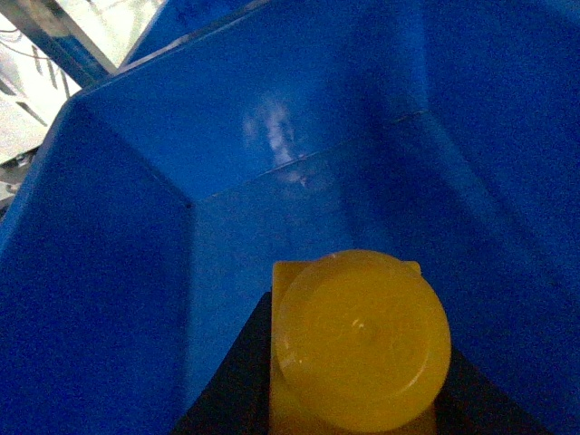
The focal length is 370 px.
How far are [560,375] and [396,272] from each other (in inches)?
8.91

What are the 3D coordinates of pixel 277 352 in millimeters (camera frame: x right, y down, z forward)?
(-3, 22, 64)

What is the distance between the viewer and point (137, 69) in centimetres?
32.7

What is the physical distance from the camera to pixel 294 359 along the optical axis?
0.201ft

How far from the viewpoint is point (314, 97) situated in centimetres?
36.4

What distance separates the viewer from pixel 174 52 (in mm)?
320

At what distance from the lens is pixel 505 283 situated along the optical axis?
26.2cm

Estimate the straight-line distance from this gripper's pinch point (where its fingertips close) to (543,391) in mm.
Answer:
201

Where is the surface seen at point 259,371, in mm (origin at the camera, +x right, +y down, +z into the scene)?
(-7, 28, 70)

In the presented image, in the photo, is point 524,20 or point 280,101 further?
point 280,101

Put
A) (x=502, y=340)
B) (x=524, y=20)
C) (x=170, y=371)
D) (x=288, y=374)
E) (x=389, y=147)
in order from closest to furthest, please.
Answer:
(x=288, y=374), (x=524, y=20), (x=502, y=340), (x=170, y=371), (x=389, y=147)

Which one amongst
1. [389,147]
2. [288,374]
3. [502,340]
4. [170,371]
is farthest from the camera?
[389,147]

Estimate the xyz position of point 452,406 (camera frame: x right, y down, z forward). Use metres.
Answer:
(0.028, 0.033, 0.066)

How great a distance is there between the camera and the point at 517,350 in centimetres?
23.7

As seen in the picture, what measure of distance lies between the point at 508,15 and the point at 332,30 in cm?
15.7

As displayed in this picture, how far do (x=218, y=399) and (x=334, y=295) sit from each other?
2.7cm

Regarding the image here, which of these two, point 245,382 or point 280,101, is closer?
point 245,382

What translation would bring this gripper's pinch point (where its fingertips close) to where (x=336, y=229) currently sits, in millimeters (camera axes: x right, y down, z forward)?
(29, -19, 246)

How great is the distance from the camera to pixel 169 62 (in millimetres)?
324

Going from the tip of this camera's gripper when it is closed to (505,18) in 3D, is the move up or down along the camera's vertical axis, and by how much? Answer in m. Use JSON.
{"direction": "up", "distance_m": 0.140}

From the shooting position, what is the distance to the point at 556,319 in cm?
23.7

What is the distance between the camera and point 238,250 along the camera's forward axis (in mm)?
378

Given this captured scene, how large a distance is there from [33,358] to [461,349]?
10.58 inches

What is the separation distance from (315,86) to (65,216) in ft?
0.806

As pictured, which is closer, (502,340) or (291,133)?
(502,340)

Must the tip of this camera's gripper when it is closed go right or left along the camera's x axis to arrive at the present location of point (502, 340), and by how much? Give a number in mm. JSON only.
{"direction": "right", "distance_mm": 130}
